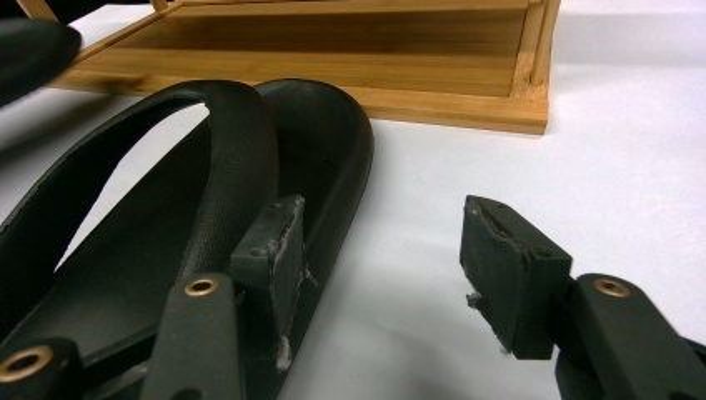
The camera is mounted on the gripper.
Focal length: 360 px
**Give me the depth of the spot at pixel (x=155, y=202). Reply in plain English.**
The camera's distance to the spot at pixel (x=155, y=202) comes out to 15.8 centimetres.

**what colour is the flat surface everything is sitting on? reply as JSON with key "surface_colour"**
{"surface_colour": "white"}

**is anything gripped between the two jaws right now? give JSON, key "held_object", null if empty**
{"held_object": null}

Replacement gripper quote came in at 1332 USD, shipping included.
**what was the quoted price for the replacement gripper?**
The replacement gripper was quoted at 1332 USD.

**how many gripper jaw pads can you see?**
two pads

